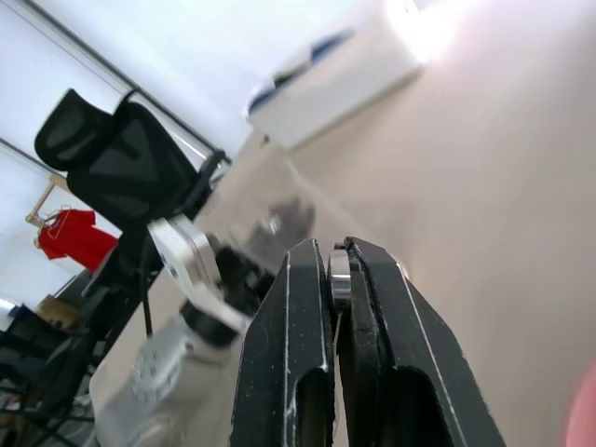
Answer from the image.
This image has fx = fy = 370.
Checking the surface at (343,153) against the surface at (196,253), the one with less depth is the surface at (196,253).
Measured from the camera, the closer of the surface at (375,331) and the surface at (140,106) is the surface at (375,331).
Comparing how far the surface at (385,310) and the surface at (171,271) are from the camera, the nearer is the surface at (385,310).
